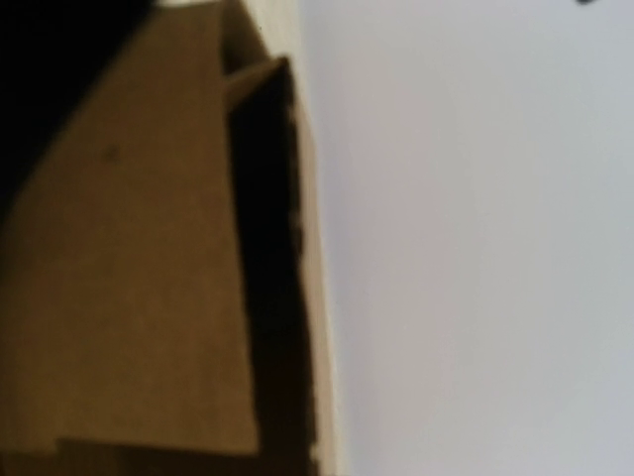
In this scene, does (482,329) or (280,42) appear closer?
(280,42)

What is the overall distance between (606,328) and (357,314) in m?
0.277

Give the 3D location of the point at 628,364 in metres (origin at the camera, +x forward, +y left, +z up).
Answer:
(0.489, -0.345, -0.137)

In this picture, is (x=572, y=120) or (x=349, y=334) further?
(x=349, y=334)

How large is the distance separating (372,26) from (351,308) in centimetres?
32.1

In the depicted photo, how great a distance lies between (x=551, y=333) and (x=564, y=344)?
1.9 cm

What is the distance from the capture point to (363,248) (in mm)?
563

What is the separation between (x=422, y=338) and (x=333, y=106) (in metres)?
0.279

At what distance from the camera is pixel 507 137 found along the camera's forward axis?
0.511 meters

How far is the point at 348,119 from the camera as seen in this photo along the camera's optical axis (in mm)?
557

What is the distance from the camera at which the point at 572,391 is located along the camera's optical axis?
1.668 feet

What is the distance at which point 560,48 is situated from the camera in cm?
48.8

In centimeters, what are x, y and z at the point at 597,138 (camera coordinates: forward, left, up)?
(48.4, -30.1, 10.5)

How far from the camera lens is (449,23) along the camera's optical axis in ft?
1.701

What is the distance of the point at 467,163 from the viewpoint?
1.722 ft

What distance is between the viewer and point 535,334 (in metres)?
0.516

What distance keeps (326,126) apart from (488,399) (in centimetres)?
35.8

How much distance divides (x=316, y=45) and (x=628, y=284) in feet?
1.428

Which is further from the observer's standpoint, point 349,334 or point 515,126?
point 349,334

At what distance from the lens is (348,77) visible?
55.4 centimetres

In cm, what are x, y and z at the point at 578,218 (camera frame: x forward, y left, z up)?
(49.6, -28.1, 2.1)
